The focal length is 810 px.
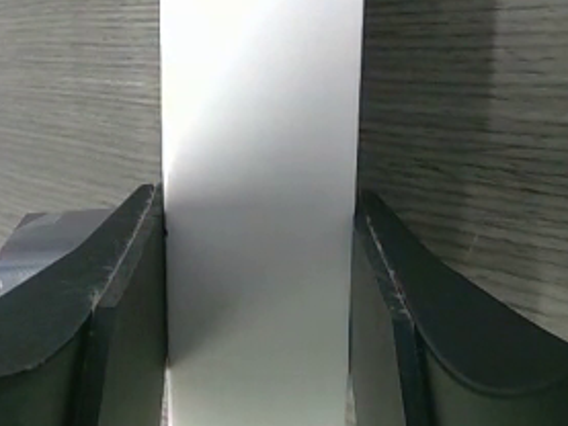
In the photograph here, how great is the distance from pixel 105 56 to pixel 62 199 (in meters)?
0.058

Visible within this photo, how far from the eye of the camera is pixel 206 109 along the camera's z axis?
0.123 m

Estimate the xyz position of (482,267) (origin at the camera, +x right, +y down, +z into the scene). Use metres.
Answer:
(0.038, 0.010, 0.155)

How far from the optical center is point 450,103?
151 mm

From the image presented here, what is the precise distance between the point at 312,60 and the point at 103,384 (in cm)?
5.7

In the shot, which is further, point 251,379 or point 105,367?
point 251,379

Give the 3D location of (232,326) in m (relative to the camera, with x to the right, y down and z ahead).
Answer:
(-0.009, 0.019, 0.138)

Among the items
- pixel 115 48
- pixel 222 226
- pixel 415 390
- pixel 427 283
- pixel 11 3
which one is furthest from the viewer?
pixel 11 3

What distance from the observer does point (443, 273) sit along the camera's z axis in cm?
10.2

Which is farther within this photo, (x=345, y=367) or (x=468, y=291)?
(x=345, y=367)

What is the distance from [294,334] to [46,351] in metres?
0.070

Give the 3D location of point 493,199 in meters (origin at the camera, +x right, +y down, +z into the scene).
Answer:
(0.039, -0.003, 0.150)

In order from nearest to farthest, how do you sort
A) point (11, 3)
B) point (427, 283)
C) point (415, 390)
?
1. point (415, 390)
2. point (427, 283)
3. point (11, 3)

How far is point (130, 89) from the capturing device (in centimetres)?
22.6

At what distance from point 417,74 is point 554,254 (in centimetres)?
4.2

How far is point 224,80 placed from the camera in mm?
121

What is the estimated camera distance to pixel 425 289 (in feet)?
0.316

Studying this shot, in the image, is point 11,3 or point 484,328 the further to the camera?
point 11,3

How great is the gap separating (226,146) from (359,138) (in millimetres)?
51

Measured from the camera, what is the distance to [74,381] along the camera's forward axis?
77 millimetres

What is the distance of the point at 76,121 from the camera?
0.819 ft

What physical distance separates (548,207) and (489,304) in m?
0.056

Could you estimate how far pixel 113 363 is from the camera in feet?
0.297
